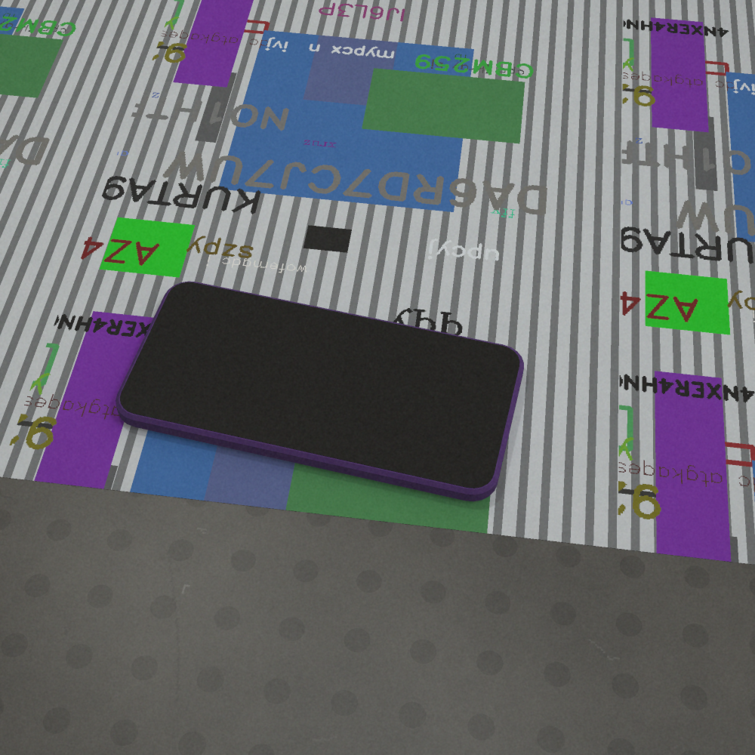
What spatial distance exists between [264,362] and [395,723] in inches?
6.39

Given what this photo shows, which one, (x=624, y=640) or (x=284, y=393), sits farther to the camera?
(x=284, y=393)

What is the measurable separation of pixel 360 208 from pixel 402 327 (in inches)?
3.24

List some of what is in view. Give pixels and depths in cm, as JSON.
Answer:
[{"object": "phone", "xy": [325, 389], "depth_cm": 50.9}]

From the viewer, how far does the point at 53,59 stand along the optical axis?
64.8 centimetres

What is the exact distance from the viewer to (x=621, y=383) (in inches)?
20.62

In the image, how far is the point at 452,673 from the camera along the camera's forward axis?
44.4cm

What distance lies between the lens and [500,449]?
493 millimetres

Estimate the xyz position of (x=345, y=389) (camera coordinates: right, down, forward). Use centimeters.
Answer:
(-1.3, 0.5, 50.9)

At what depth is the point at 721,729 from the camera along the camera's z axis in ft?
1.419

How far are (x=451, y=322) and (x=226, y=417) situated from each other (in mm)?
110

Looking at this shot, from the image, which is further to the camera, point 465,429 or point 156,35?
point 156,35

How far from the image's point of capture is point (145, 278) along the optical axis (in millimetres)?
556

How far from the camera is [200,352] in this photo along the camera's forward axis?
52.1 cm

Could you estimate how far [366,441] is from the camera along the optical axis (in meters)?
0.494

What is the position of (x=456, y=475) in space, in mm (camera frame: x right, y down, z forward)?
(31, 38, 485)

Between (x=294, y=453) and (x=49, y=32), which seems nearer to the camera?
(x=294, y=453)

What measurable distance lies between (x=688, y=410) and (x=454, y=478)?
10.8 centimetres
